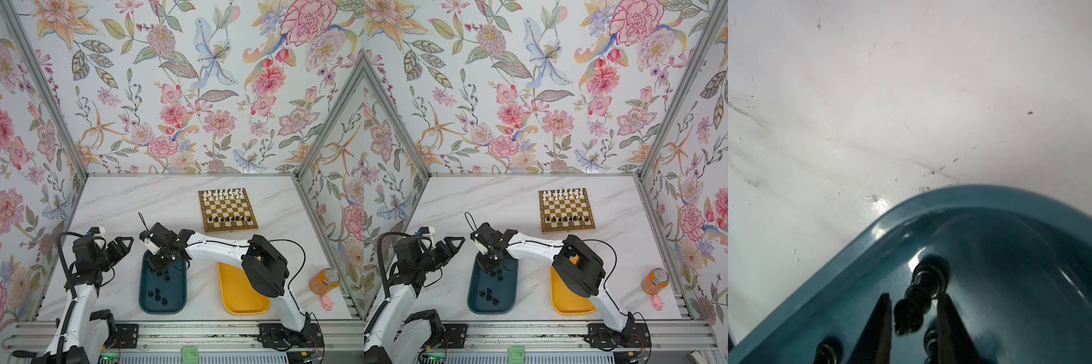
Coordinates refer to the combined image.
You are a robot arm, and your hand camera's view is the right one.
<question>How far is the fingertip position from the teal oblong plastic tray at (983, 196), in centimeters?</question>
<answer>6.0 cm.</answer>
